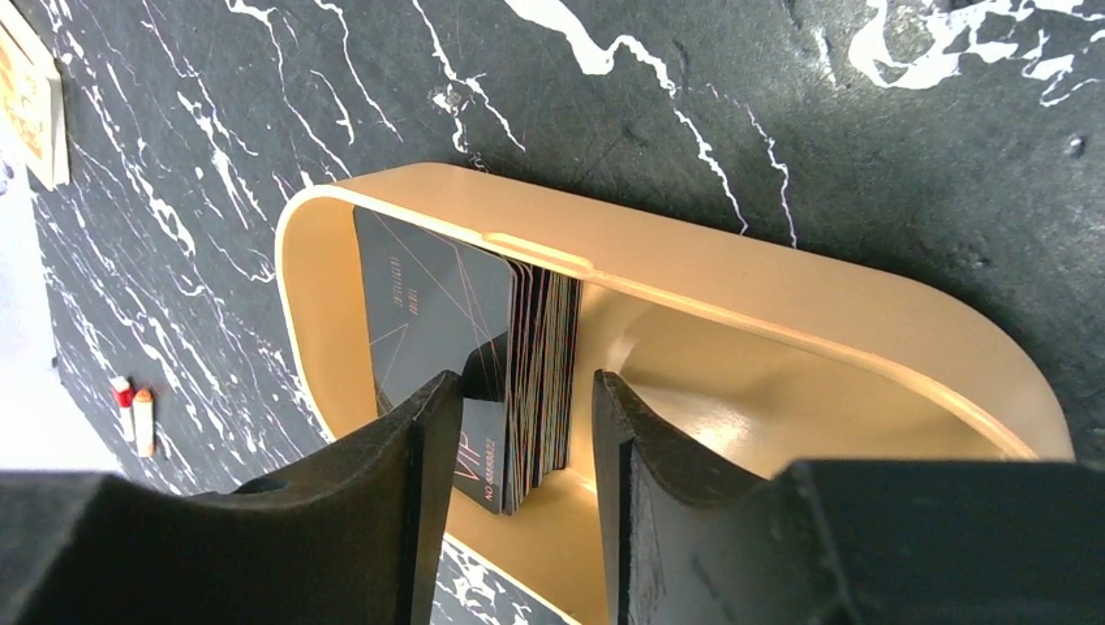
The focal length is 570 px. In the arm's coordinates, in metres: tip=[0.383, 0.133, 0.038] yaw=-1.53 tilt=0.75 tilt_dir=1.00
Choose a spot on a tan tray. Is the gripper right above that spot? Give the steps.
Tan tray: pixel (919, 380)
Going straight down, the gripper lands at: (523, 385)
Gap right in the picture ≈ 0.083 m
Gap up in the picture ≈ 0.043 m
Picture right, in the arm's axes = (cos(yaw), sin(yaw)) = (cos(-1.53), sin(-1.53)) = (0.041, -0.999)
Picture up, in the arm's axes = (-sin(yaw), cos(yaw)) = (0.999, 0.041)
Move = gap right × picture right + gap up × picture up = 0.083 × (0.041, -0.999) + 0.043 × (0.999, 0.041) = (0.046, -0.081) m
Target = tip + move = (0.383, 0.133) + (0.046, -0.081) = (0.429, 0.052) m
Length of the move = √(0.046² + (-0.081)²) = 0.093 m
Lined up (within 0.02 m)? 0.093 ≥ 0.02, so no
